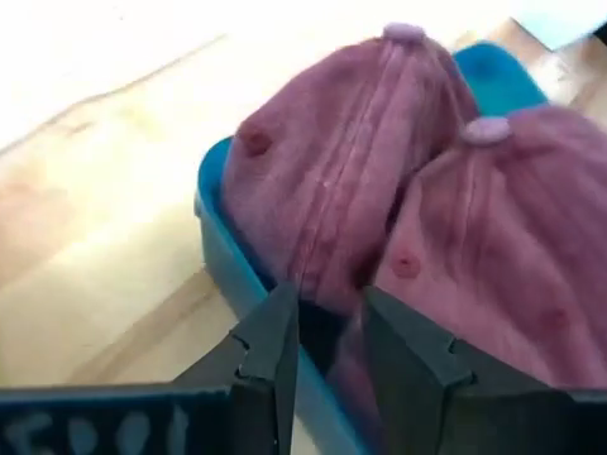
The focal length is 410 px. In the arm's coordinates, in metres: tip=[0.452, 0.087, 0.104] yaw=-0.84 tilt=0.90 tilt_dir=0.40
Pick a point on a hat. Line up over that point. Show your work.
Hat: pixel (540, 286)
Going straight down, the gripper lands at: (252, 357)
Error right in the image ≈ 0.079 m
Error up in the image ≈ 0.014 m
Image right, in the arm's axes = (cos(yaw), sin(yaw)) = (cos(-0.84), sin(-0.84)) = (0.667, -0.745)
Image up, in the arm's axes = (-sin(yaw), cos(yaw)) = (0.745, 0.667)
Move = error right × image right + error up × image up = 0.079 × (0.667, -0.745) + 0.014 × (0.745, 0.667) = (0.063, -0.050) m
Goal = tip + move = (0.452, 0.087) + (0.063, -0.050) = (0.515, 0.037) m
Distance to move = √(0.063² + (-0.050)²) = 0.080 m
Lined up before moving (within 0.02 m)? 0.080 ≥ 0.02, so no
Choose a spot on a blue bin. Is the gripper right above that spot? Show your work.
Blue bin: pixel (506, 92)
Going straight down, the gripper lands at: (252, 357)
Error right in the image ≈ 0.139 m
Error up in the image ≈ 0.160 m
Image right, in the arm's axes = (cos(yaw), sin(yaw)) = (cos(-0.84), sin(-0.84)) = (0.667, -0.745)
Image up, in the arm's axes = (-sin(yaw), cos(yaw)) = (0.745, 0.667)
Move = error right × image right + error up × image up = 0.139 × (0.667, -0.745) + 0.160 × (0.745, 0.667) = (0.212, 0.003) m
Goal = tip + move = (0.452, 0.087) + (0.212, 0.003) = (0.664, 0.090) m
Distance to move = √(0.212² + 0.003²) = 0.212 m
Lined up (within 0.02 m)? 0.212 ≥ 0.02, so no
